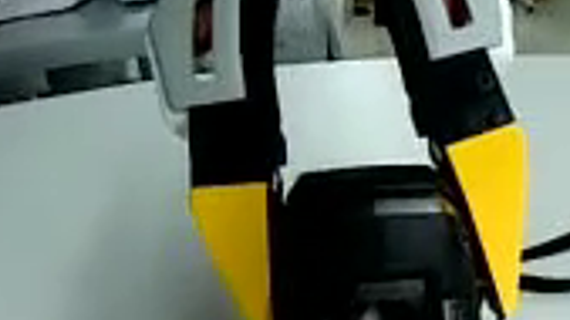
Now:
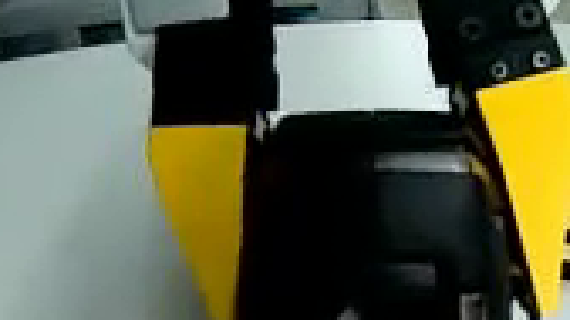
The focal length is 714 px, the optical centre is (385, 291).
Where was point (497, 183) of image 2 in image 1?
[465, 217]
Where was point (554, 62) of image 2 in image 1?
[507, 118]
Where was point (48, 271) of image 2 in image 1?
[66, 304]
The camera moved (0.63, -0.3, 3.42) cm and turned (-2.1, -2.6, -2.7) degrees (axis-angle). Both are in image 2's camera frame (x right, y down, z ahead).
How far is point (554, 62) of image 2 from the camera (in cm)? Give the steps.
Match in image 1: (507, 118)
Lens distortion: too large to triangulate
Estimated depth ≈ 12.9 cm
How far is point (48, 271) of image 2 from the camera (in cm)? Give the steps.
Match in image 1: (66, 304)
Lens distortion: too large to triangulate
Estimated depth ≈ 24.5 cm
